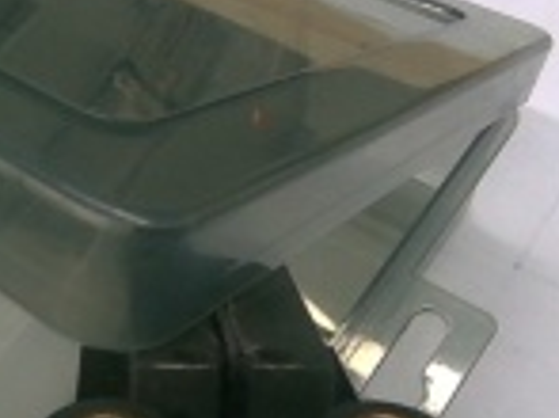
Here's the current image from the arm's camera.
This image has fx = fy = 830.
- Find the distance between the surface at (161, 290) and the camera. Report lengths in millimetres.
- 82 mm
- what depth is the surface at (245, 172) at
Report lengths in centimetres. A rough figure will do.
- 9 cm
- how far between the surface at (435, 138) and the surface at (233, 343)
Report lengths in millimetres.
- 63 mm
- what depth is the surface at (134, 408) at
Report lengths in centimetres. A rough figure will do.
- 7 cm
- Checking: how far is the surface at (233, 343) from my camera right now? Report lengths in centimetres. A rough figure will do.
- 8 cm
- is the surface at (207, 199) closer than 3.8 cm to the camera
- No
